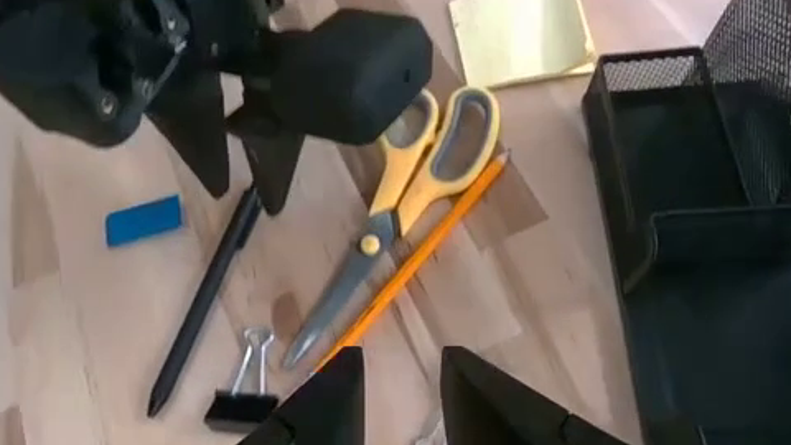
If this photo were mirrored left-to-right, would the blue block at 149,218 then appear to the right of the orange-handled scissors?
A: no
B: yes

B

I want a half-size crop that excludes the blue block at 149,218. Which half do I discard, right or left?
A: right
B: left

B

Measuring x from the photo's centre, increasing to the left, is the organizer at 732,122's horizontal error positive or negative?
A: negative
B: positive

A

